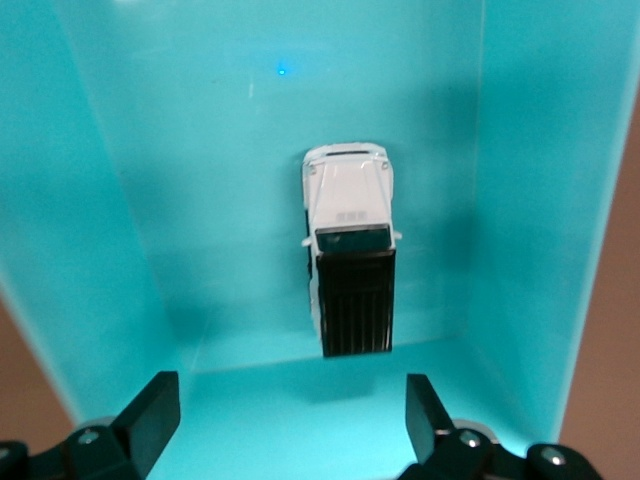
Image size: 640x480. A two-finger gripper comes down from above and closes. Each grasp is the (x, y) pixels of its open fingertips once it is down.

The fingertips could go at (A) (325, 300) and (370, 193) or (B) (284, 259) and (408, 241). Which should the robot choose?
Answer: B

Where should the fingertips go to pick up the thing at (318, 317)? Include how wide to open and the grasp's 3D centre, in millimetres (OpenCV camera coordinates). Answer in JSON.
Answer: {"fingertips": [[283, 249], [401, 250]], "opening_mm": 72, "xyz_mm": [12, 5, 234]}

